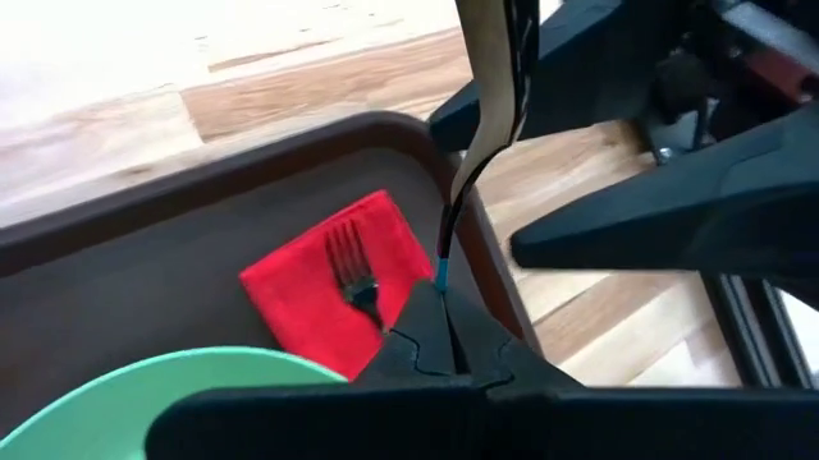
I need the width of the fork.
Approximately 1.0in
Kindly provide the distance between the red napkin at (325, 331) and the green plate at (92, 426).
Approximately 5.2in
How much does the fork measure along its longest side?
Approximately 2.7in
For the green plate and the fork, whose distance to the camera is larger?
The fork
